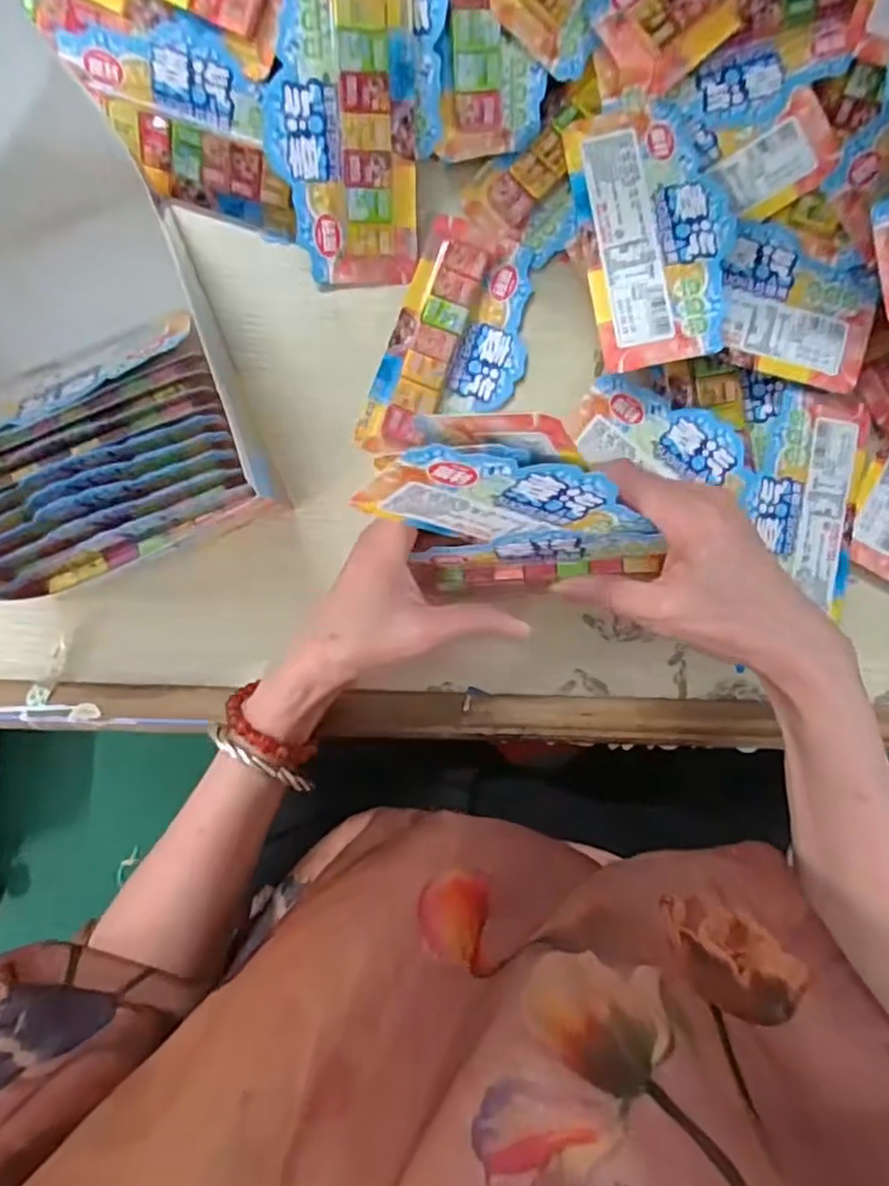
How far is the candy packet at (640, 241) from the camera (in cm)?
35.3
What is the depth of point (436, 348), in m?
0.383
